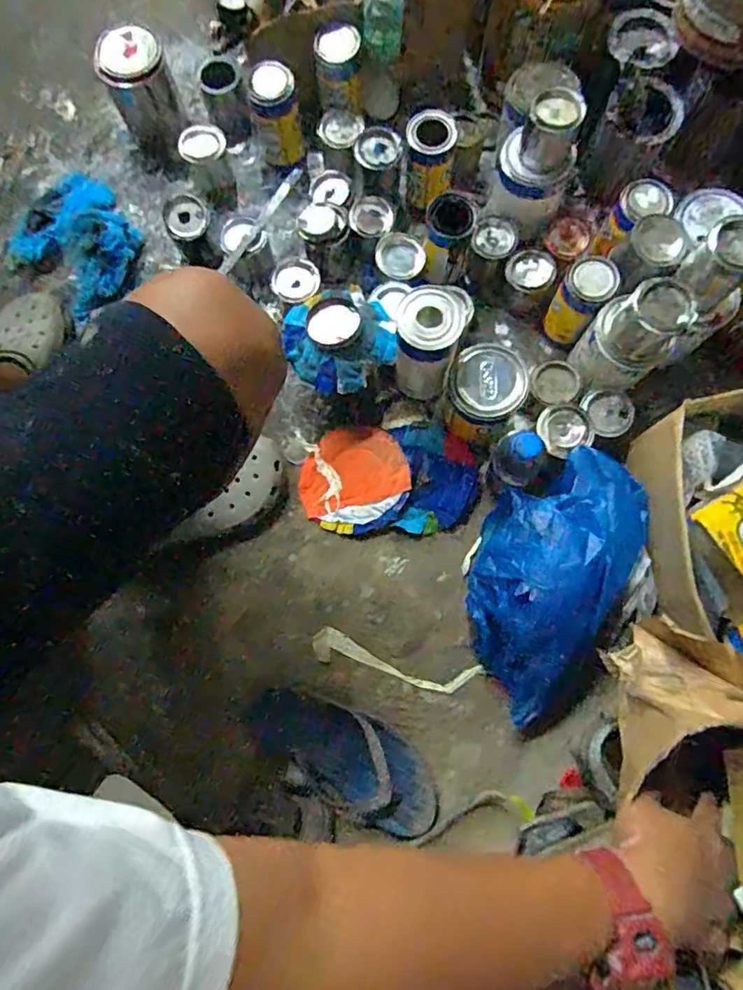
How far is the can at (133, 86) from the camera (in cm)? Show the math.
Edge pixels: (101, 34), (173, 158)
Actual span ≈ 23.3 cm
Span in pixels = sqrt((173 - 101)^2 + (158 - 34)^2) = 143 px
Focal length ≈ 550 px
Depth = focal length * actual span / span in pixels = 550 * 23.3 / 143 = 89.6 cm
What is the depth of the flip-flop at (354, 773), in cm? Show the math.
Edge pixels: (266, 690), (431, 828)
Actual span ≈ 29.5 cm
Span in pixels = sqrt((431 - 266)^2 + (828 - 690)^2) = 215 px
Depth = focal length * actual span / span in pixels = 550 * 29.5 / 215 = 75.5 cm
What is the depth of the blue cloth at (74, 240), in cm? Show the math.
Edge pixels: (34, 204), (127, 289)
Actual span ≈ 20.7 cm
Span in pixels = sqrt((127 - 34)^2 + (289 - 204)^2) = 126 px
Depth = focal length * actual span / span in pixels = 550 * 20.7 / 126 = 90.4 cm
